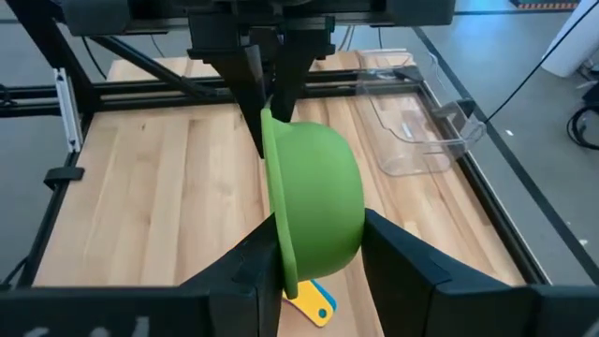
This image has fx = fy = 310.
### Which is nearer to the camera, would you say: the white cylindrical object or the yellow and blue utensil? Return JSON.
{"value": "yellow and blue utensil"}

